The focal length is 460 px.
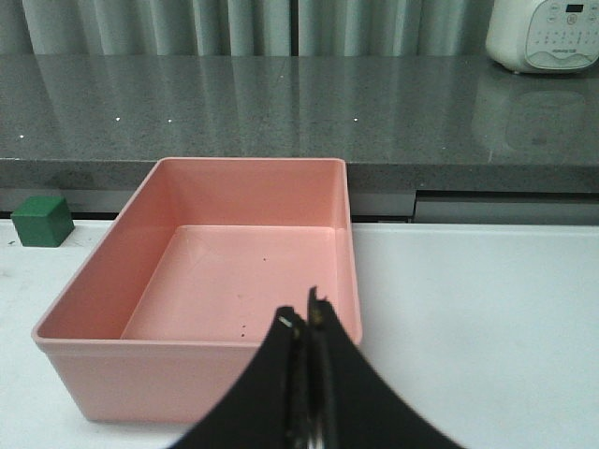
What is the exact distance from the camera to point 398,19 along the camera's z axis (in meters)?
1.107

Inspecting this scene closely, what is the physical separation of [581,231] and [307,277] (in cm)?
37.8

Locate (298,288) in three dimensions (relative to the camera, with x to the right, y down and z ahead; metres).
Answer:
(0.002, 0.085, 0.525)

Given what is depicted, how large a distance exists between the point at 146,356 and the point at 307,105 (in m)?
0.568

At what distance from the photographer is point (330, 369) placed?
0.083 m

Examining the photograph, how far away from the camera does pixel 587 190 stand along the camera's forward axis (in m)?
0.600

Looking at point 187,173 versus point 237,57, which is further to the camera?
point 237,57

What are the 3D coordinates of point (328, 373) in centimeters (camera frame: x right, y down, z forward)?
(0.6, 2.8, 8.1)

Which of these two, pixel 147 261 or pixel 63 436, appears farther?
pixel 147 261

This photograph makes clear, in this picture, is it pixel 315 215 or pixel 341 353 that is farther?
pixel 315 215

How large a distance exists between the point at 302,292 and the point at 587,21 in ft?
2.573

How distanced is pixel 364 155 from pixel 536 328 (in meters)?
0.289

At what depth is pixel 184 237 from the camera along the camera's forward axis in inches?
24.28

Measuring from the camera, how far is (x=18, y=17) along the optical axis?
3.889 feet

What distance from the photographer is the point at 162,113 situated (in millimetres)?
771

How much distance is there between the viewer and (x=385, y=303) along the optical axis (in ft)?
1.657

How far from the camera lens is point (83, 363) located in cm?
34.2

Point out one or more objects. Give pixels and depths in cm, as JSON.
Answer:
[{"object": "white appliance", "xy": [548, 36], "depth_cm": 88.9}]
